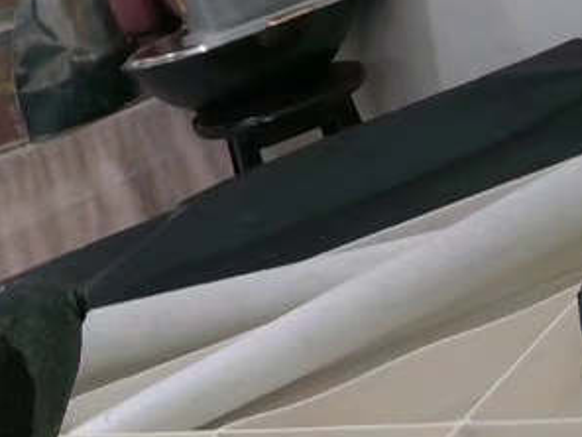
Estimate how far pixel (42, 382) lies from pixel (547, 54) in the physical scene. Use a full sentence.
The 3D distance between pixel (547, 54) and pixel (42, 382) comes to 779 mm.
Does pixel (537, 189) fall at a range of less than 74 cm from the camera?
yes
